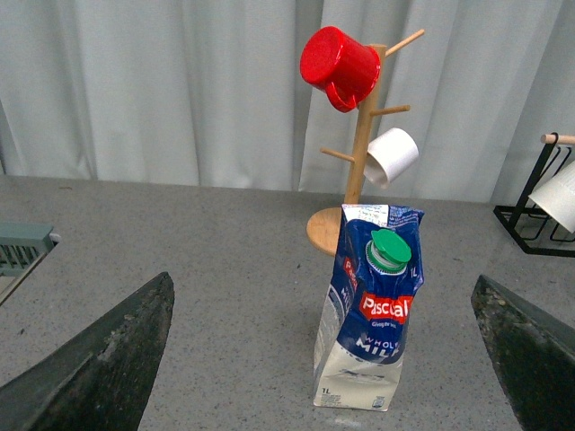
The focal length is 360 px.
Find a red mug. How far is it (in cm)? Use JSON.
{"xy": [340, 65], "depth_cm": 38.8}
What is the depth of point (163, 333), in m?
0.092
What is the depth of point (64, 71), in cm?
61.6
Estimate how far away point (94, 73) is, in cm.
59.8
